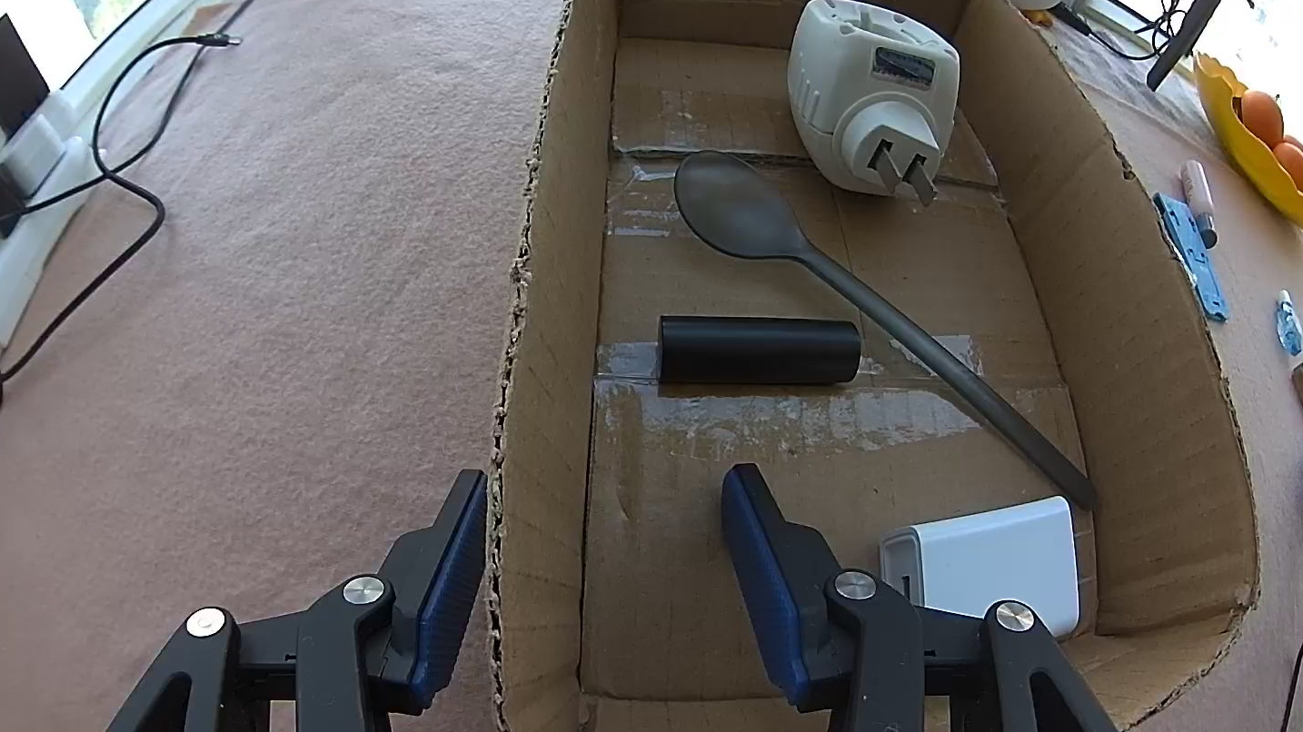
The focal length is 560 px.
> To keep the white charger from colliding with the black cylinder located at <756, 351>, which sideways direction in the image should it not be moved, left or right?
left
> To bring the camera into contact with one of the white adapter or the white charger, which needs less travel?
the white charger
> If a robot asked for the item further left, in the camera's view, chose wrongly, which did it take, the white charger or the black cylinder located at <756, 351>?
the white charger
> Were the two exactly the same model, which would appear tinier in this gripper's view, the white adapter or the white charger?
the white adapter
